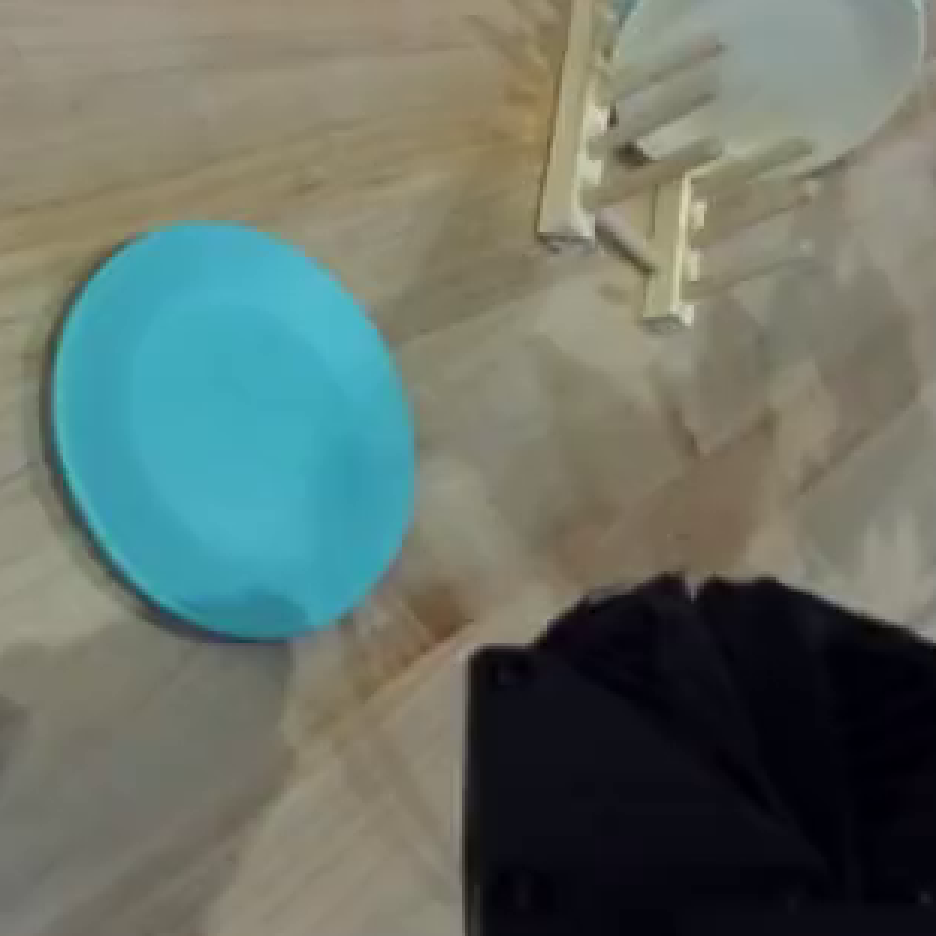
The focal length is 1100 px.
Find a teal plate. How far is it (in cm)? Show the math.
Position in the image: (224, 387)
Opposite edges: (164, 230), (298, 633)
Size in pixels = sqrt((298 - 164)^2 + (633 - 230)^2) = 425 px
Physical size: about 11.3 cm
Distance from the camera = focal length * physical size / size in pixels = 1100 * 11.3 / 425 = 29.2 cm
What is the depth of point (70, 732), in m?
0.258
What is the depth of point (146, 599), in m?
0.277
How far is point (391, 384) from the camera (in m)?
0.338
